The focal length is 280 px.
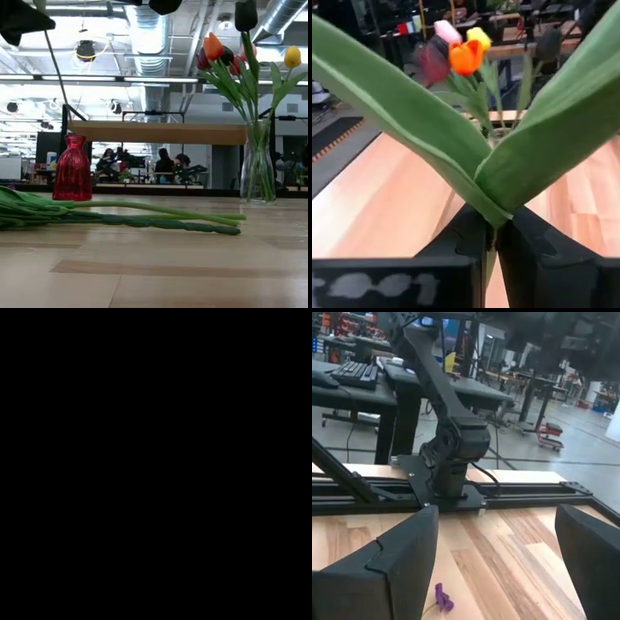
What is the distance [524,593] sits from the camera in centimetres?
35.5

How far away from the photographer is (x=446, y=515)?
47.9 cm

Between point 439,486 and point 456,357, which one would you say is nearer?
point 439,486

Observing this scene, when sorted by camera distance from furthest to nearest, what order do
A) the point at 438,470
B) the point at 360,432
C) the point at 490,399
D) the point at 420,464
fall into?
the point at 360,432 > the point at 490,399 > the point at 420,464 > the point at 438,470

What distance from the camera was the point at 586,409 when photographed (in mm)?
5263

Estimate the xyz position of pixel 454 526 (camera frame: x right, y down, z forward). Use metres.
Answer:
(-0.019, 0.099, 0.456)

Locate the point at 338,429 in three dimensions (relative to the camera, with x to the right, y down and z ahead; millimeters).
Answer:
(-1367, -391, 3001)

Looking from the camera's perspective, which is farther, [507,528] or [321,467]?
[507,528]

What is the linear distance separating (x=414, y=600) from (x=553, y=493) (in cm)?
59.8

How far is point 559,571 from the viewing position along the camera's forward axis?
411 millimetres

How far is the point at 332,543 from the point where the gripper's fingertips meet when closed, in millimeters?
322

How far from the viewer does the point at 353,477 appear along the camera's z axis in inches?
15.81

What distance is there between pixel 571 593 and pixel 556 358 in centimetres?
30.7

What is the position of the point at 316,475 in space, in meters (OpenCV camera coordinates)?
(-0.252, 0.017, 0.470)

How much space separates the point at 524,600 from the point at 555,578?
0.076 metres

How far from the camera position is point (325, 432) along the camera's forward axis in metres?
2.865

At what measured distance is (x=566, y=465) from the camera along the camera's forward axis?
3.561m

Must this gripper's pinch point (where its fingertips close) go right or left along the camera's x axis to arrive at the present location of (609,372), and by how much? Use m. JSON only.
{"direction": "right", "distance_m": 0.124}

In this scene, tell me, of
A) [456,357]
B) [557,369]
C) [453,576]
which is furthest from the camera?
[456,357]

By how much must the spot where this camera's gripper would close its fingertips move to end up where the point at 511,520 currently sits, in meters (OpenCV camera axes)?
(0.073, 0.082, 0.405)

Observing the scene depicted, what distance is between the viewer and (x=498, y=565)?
395 millimetres

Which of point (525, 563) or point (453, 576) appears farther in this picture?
point (525, 563)

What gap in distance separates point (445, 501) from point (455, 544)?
8.6cm

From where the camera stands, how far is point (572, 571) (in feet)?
0.299

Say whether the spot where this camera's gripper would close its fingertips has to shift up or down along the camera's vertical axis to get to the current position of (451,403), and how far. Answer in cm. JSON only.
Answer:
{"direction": "up", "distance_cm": 12.2}

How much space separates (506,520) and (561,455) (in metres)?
3.629

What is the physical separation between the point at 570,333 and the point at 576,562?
0.702 ft
